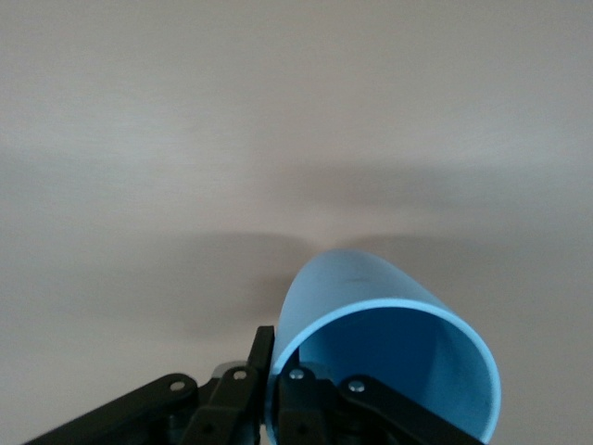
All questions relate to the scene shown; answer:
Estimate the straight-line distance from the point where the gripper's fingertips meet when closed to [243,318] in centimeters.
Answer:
8.8

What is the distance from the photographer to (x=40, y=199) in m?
0.23

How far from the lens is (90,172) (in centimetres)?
22.9

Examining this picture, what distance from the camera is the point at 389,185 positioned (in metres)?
0.24

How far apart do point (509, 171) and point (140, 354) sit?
0.28 m

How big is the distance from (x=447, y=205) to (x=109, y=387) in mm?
266

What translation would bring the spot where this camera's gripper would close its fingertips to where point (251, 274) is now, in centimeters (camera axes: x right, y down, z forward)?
(-2.2, -3.0, 7.9)

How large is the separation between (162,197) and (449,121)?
0.636 feet

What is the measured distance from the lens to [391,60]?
0.23 m

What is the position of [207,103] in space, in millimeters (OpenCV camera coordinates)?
(-58, -78, 226)

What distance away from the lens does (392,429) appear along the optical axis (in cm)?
9.4

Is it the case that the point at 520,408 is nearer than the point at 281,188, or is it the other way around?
the point at 281,188

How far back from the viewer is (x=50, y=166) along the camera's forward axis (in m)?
0.23

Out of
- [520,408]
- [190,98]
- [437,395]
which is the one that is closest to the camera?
[437,395]

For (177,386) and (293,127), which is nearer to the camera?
(177,386)

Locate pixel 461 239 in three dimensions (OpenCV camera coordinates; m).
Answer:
(0.112, 0.009, 0.246)

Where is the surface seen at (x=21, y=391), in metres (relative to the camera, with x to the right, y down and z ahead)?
(-0.193, 0.115, 0.248)

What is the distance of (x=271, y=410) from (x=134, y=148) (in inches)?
7.21

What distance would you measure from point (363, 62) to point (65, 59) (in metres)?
0.18

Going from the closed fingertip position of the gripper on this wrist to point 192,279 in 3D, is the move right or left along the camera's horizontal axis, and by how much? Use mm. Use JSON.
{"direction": "left", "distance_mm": 62}

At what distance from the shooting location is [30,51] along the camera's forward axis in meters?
0.22

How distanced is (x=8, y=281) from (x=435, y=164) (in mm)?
293

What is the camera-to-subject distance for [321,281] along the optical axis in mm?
166

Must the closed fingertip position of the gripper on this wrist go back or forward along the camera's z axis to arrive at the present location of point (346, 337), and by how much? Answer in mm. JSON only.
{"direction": "forward", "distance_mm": 57}

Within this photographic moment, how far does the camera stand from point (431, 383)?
0.16 metres

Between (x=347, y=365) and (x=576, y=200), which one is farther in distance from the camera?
(x=576, y=200)

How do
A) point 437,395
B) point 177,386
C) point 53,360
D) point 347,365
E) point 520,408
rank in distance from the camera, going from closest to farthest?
point 177,386 < point 437,395 < point 347,365 < point 53,360 < point 520,408
